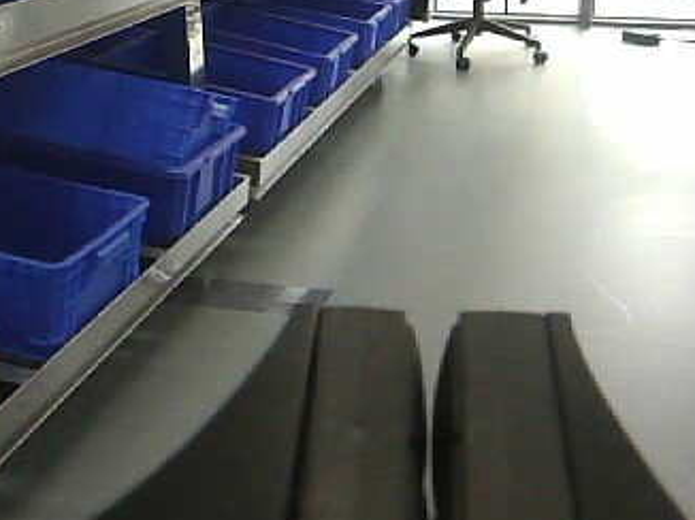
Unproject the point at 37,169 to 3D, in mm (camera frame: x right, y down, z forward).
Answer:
(-593, -176, 2038)

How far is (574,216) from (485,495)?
266.9 cm

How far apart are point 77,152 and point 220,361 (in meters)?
0.481

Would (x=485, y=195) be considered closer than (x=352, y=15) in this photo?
Yes

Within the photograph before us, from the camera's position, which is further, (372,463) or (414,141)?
(414,141)

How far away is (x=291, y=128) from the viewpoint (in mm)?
2652

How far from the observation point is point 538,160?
3.130m

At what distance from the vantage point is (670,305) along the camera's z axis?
2.209 meters

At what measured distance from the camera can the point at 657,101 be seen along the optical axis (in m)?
3.712

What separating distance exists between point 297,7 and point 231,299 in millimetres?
1588

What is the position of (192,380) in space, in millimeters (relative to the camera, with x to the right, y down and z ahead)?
(-285, 220, 2000)

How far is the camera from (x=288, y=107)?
2.552 meters

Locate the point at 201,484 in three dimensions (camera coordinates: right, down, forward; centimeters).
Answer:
(-1.1, 1.7, 8.4)

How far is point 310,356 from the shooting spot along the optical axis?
0.102m

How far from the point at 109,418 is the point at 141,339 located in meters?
0.295

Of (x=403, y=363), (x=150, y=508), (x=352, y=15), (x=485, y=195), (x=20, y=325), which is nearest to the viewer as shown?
(x=150, y=508)

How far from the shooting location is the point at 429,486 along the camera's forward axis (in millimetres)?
88

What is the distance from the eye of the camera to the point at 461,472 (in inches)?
3.42

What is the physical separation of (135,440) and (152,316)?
0.466 m

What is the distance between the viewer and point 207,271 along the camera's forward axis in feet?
8.062

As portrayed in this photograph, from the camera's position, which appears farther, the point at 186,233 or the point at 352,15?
the point at 352,15

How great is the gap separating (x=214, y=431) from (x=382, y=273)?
2.318 m

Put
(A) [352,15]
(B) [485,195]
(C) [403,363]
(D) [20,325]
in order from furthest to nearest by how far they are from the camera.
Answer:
(A) [352,15] → (B) [485,195] → (D) [20,325] → (C) [403,363]
